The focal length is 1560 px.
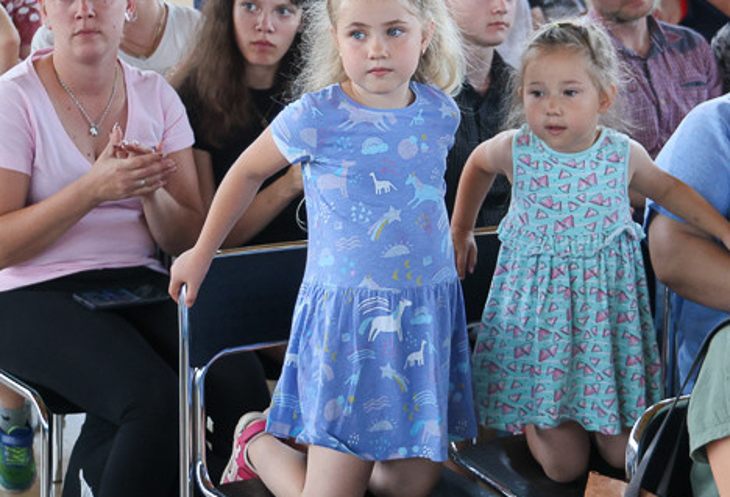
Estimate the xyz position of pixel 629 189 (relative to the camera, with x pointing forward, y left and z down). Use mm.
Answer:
(2729, -467, -104)

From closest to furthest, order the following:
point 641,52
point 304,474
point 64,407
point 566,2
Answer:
1. point 304,474
2. point 64,407
3. point 641,52
4. point 566,2

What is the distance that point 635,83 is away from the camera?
12.2 ft

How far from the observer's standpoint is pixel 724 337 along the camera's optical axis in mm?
1868

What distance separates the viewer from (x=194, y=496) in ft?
8.88

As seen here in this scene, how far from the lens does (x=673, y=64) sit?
380cm

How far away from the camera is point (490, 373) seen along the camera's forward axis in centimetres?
264

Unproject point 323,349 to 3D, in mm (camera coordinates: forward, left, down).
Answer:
(2487, 64, 159)

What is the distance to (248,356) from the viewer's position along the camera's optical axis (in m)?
3.18

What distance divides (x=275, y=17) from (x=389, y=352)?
3.49ft

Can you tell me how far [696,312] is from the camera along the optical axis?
2806mm

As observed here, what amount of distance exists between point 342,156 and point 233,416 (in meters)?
0.80

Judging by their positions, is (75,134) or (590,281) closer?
(590,281)

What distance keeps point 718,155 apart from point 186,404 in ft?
3.33

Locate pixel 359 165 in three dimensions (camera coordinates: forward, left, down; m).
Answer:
(2.52, 0.01, -0.13)

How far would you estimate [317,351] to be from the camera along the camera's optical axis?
249 centimetres

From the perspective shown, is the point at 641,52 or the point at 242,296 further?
the point at 641,52

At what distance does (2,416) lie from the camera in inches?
146

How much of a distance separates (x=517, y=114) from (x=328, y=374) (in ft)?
2.20

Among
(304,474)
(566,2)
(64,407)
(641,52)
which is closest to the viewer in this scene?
(304,474)

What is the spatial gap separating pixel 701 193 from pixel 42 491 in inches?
53.1

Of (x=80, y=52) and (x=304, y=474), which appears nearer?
(x=304, y=474)

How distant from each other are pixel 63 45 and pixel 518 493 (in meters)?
1.33
